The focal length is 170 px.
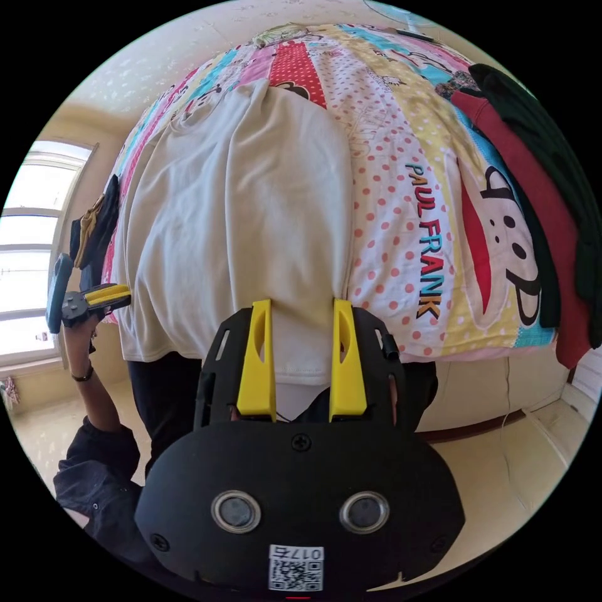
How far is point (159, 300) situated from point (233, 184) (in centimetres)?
21.4

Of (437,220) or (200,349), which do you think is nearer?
(437,220)

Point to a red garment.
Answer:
(533, 187)

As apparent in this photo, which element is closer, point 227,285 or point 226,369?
point 226,369

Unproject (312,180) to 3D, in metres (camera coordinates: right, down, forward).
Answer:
(0.012, -0.136, 0.158)

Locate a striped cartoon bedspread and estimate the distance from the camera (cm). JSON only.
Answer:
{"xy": [402, 206], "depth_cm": 14.3}

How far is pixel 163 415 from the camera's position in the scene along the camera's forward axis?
300 mm

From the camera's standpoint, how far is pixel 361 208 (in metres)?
0.16

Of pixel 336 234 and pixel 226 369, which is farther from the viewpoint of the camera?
pixel 336 234

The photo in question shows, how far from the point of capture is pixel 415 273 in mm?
143

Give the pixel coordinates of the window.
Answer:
[24,264]

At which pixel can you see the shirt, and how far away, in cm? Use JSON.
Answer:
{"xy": [250, 213], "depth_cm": 16.8}

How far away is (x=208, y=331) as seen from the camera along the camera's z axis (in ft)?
0.69

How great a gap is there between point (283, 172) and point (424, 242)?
0.544 ft

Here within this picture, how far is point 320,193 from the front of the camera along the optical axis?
0.16m

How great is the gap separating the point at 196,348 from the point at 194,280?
0.352 feet

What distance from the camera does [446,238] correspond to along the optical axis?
12.6 centimetres

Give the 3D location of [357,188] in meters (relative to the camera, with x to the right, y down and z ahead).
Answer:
(0.060, -0.128, 0.156)

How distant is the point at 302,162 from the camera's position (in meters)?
0.16

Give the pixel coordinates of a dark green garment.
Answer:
(552, 138)

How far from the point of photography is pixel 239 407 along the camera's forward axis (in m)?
0.06

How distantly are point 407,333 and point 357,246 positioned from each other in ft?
0.33
